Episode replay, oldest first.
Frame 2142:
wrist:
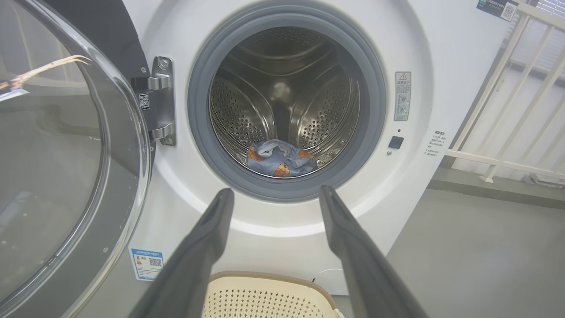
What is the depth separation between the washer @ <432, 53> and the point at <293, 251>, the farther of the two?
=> 0.16 m
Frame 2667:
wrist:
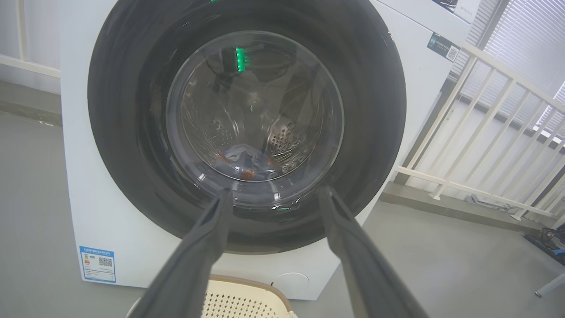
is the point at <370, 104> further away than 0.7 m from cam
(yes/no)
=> No
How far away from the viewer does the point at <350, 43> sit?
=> 0.29 m
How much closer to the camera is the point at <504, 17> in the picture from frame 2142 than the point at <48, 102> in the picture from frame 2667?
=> 0.64 m
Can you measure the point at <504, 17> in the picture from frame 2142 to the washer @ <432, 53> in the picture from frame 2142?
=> 0.12 m
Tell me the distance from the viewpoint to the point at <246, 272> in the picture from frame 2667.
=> 0.50 m
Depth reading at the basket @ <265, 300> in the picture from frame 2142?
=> 0.46 m
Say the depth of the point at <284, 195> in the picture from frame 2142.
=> 0.43 m
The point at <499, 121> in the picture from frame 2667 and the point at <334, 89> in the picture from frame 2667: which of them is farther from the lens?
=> The point at <499, 121> in the picture from frame 2667
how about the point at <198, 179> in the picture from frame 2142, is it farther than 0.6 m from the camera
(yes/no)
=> No
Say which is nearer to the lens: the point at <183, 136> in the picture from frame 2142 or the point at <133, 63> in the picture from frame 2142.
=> The point at <133, 63> in the picture from frame 2142
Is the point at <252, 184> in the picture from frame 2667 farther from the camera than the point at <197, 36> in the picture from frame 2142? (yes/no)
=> Yes
